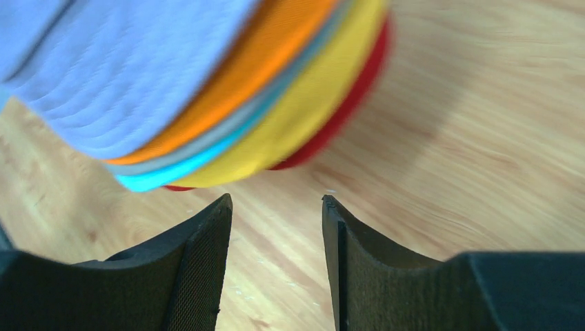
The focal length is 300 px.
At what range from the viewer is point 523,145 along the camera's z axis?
0.771ft

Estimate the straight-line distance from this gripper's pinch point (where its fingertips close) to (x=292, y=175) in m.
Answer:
0.155

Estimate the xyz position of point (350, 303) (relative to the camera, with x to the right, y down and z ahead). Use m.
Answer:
(0.016, 0.038, 0.080)

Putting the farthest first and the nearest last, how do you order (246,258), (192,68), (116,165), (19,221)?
(19,221) > (246,258) > (116,165) > (192,68)

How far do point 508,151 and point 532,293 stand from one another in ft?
0.845

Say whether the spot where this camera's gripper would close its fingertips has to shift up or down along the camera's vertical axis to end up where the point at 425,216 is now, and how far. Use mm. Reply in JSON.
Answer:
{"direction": "down", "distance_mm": 25}

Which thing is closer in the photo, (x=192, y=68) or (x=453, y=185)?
(x=192, y=68)

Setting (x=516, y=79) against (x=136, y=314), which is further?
(x=516, y=79)

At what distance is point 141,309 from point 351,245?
54mm

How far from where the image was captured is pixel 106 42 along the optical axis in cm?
11.4

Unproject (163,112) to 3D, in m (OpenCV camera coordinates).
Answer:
(-0.055, -0.022, 0.127)

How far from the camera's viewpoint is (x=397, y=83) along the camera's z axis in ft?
0.918

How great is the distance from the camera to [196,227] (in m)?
0.099

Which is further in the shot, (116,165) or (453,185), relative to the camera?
(453,185)

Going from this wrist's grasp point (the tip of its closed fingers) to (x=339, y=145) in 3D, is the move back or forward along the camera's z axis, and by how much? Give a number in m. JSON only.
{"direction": "forward", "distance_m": 0.141}

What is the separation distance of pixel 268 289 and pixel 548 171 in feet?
0.849

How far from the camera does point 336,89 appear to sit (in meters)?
0.158

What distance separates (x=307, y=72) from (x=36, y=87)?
0.122 metres

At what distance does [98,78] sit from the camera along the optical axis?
0.124 m

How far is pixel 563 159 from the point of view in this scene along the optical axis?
8.83 inches

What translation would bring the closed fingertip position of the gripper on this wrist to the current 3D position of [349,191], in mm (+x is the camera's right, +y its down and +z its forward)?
(62, 7, 131)

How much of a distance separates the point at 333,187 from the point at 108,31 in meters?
0.219

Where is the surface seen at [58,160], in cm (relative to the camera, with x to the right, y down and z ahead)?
(-35.1, -0.5, 44.6)

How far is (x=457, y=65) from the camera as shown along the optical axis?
0.263m

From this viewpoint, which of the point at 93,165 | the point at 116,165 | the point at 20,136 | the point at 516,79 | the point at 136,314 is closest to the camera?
the point at 136,314

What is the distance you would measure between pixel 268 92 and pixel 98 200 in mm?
371

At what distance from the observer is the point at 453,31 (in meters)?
0.269
